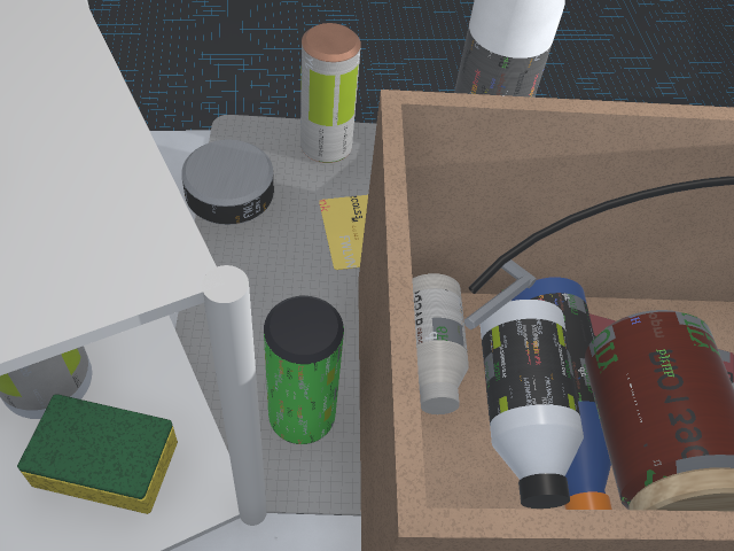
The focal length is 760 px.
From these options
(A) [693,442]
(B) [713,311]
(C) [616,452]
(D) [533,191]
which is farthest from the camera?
(B) [713,311]

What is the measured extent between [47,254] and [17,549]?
29.5 centimetres

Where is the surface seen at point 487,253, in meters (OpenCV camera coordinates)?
(0.102, -0.019, 0.644)

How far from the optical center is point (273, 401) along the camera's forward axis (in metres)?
0.554

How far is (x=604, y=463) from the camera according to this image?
1.686 feet

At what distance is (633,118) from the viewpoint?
52.5 cm

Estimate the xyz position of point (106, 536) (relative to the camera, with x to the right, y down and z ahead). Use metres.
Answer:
(-0.183, 0.183, 0.536)

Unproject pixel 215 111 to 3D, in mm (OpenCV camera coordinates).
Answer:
(-367, -394, 1846)

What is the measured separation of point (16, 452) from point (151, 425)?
0.109m

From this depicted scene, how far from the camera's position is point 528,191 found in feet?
1.910

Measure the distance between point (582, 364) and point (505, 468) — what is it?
0.362 feet

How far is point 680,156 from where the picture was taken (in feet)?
1.821

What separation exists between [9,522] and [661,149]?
532mm

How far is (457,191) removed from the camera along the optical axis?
0.581 metres

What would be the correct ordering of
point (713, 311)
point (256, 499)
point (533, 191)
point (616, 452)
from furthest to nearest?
point (713, 311) > point (533, 191) > point (256, 499) > point (616, 452)

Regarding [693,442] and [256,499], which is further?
[256,499]

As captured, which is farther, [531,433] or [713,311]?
[713,311]

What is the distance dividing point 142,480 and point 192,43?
167.2 centimetres

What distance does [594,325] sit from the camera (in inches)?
25.09

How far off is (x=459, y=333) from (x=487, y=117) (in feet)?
0.586

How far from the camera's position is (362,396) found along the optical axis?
0.588m

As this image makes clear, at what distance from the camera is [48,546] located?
1.736ft
